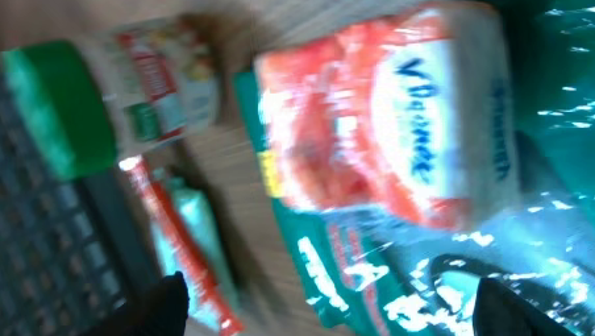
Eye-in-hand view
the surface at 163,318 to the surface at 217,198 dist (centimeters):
22.2
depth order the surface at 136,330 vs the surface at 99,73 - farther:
surface at 99,73
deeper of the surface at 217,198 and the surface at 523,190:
surface at 217,198
